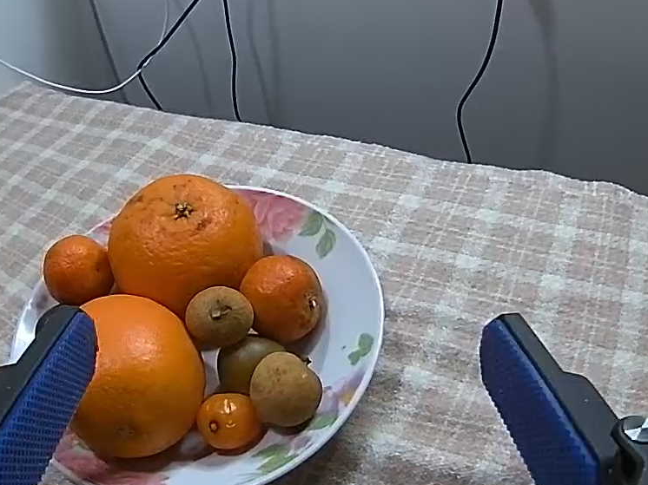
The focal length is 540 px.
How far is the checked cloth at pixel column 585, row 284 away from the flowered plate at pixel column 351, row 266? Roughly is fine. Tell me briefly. Roughly 13 centimetres in a straight line.
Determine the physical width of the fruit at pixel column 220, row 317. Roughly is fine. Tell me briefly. Roughly 3 centimetres.
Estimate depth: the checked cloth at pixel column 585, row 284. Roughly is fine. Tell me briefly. Roughly 25 centimetres.
